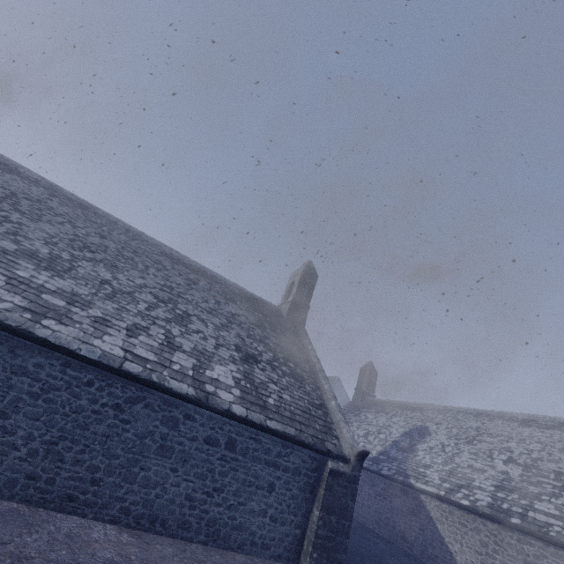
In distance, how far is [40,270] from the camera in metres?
7.91

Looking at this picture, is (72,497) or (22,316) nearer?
(72,497)

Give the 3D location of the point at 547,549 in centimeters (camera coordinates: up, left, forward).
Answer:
(-997, -990, 1051)

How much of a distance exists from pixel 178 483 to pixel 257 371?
4.00 meters

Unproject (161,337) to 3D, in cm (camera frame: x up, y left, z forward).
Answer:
(-170, 366, 857)

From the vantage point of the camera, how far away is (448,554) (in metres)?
12.9

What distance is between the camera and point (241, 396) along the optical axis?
8.53 metres

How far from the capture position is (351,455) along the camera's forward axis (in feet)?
29.5

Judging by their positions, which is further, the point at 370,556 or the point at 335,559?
the point at 370,556

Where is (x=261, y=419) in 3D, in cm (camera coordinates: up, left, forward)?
(-398, 60, 814)

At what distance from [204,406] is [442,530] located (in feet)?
46.8

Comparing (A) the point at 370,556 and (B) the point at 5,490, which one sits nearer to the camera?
(B) the point at 5,490

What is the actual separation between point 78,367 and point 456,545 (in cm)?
1721

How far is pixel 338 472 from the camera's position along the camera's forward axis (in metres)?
8.52

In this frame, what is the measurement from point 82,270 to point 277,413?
25.2 feet

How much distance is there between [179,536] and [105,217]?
12978mm

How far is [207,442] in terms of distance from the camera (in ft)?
24.3

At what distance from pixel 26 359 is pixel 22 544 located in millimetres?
3324

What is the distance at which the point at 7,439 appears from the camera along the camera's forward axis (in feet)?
18.8

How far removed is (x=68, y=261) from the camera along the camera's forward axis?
8977 millimetres

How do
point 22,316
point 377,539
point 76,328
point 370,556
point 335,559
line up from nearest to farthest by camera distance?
point 22,316 → point 76,328 → point 335,559 → point 370,556 → point 377,539

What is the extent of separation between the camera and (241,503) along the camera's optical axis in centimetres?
739

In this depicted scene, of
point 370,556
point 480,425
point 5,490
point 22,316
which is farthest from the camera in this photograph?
point 480,425
